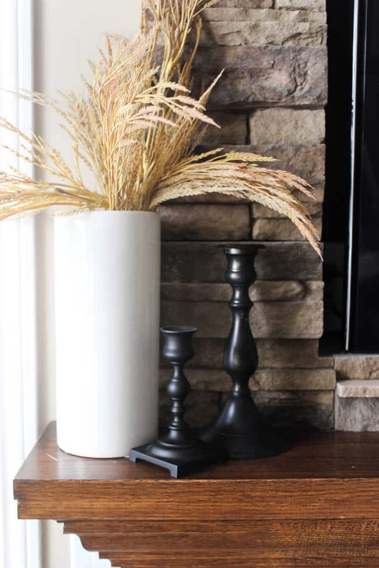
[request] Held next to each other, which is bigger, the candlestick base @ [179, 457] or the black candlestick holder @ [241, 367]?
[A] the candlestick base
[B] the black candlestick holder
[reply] B
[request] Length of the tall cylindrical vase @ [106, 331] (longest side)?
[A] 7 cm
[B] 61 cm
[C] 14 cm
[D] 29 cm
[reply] D
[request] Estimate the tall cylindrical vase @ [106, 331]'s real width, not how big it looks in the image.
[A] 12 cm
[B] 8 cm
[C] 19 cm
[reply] A
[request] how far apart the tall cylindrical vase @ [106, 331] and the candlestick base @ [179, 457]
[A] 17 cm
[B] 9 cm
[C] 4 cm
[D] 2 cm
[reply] A
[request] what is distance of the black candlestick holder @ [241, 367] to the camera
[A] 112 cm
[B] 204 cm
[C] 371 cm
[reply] A
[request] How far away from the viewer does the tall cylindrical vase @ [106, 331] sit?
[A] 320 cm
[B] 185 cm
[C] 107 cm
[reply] C
